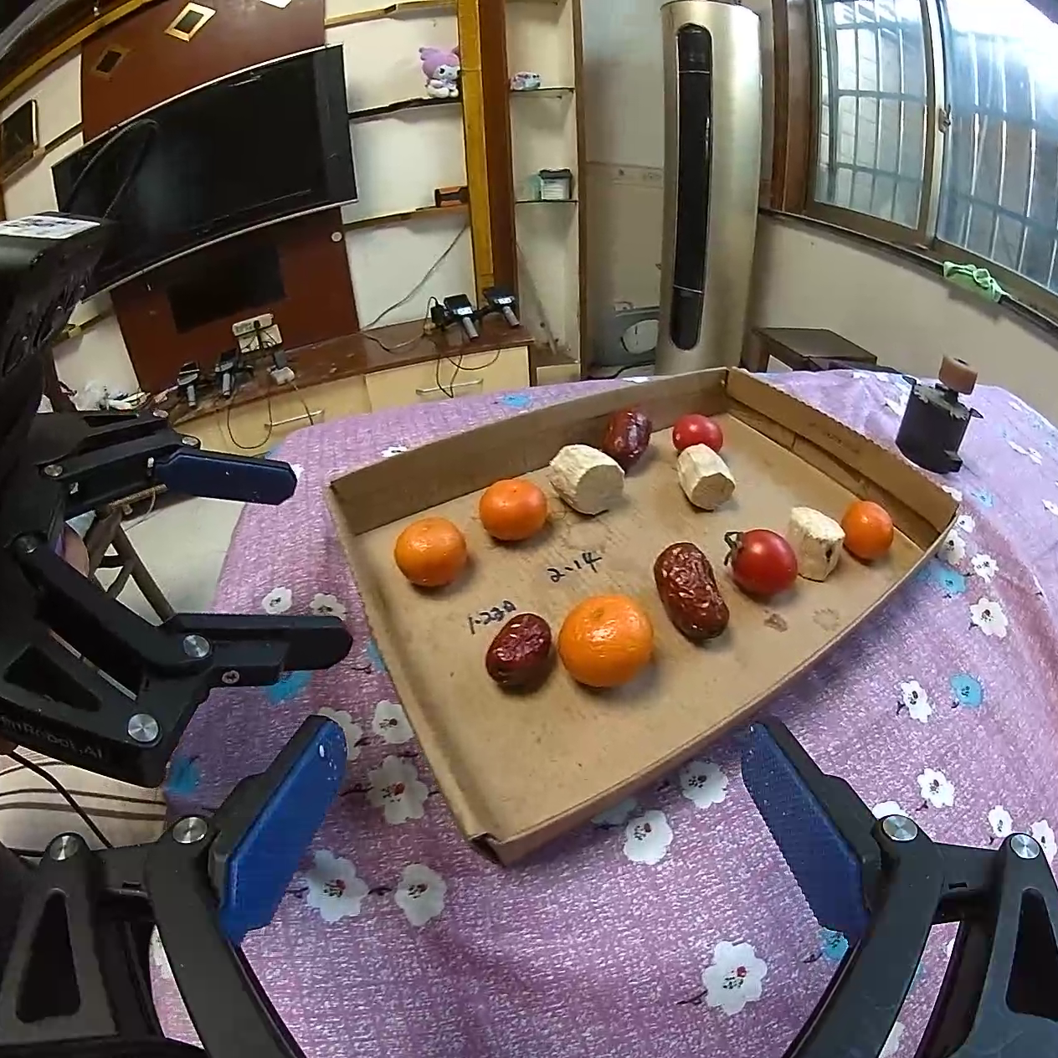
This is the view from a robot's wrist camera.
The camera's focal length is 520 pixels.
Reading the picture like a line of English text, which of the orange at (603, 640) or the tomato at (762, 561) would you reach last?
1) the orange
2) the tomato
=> 2) the tomato
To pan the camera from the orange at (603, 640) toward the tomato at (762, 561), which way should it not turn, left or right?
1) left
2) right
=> 1) left
